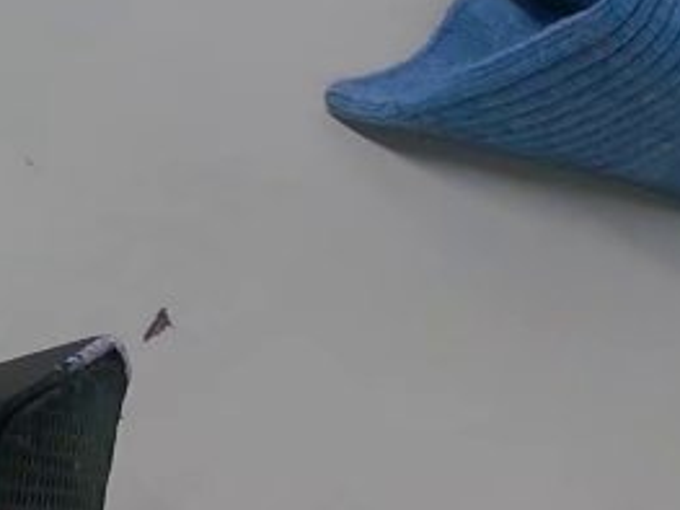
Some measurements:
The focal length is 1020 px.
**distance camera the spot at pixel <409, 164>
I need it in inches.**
Approximately 8.0 inches.

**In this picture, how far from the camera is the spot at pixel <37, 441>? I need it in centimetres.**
Roughly 7.9 centimetres from the viewpoint.

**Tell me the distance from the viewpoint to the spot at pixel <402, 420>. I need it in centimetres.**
16.4 centimetres.

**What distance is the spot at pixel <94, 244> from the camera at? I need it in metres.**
Estimated at 0.181 metres.

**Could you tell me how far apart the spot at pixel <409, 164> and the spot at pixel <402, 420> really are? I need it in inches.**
It comes to 2.4 inches.

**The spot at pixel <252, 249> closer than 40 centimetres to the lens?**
Yes.

